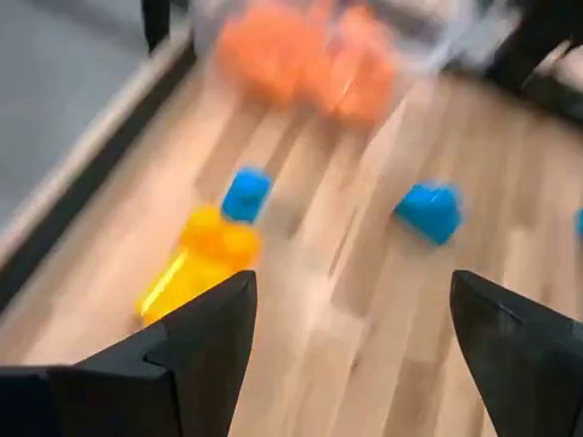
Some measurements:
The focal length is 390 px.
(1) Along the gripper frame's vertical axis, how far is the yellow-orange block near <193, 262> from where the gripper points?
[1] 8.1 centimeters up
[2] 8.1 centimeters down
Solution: [2]
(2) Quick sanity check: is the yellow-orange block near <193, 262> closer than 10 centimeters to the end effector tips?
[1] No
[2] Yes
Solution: [1]
